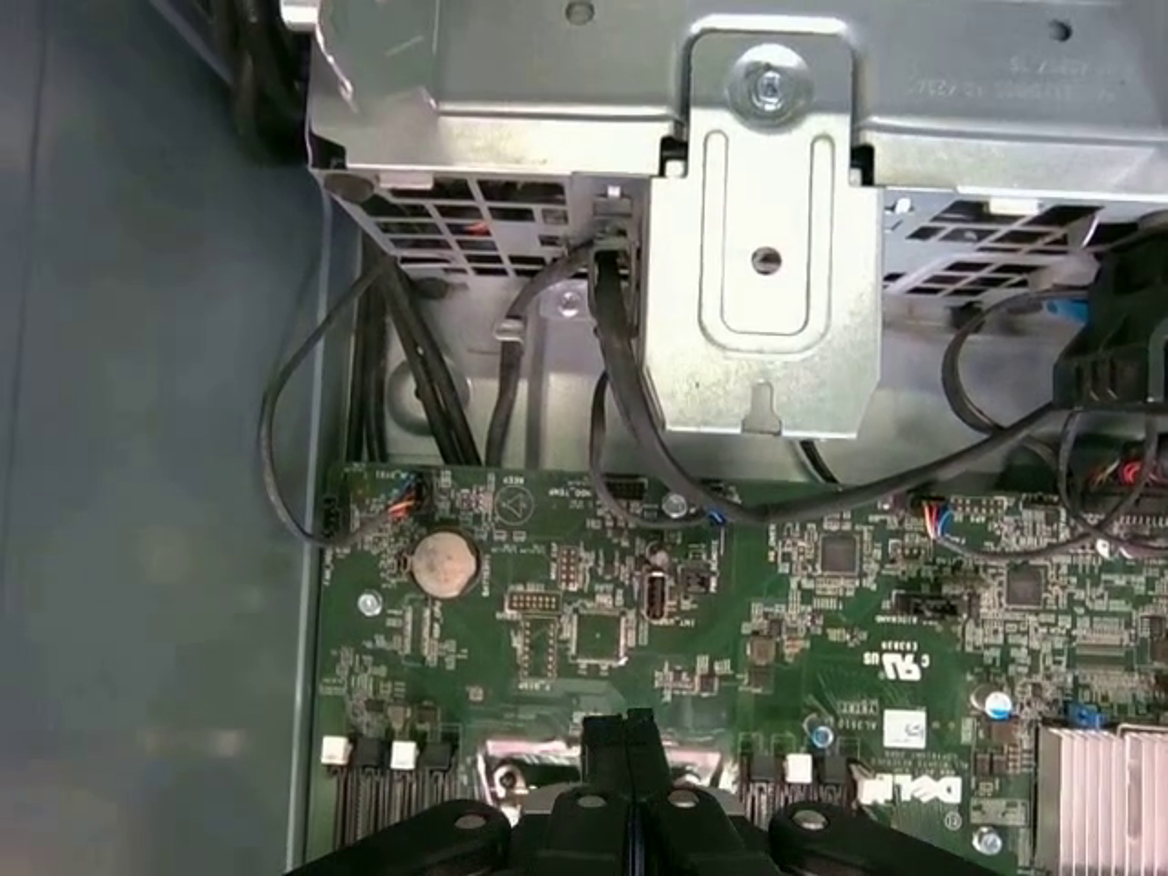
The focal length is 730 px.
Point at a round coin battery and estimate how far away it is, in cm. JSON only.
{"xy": [444, 564], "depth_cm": 22.2}
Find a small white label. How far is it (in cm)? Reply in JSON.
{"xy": [898, 729], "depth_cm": 22.3}
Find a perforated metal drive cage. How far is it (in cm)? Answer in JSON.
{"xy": [769, 236], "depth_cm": 14.7}
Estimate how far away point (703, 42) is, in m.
0.149
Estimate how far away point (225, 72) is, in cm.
16.1
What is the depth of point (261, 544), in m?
0.193
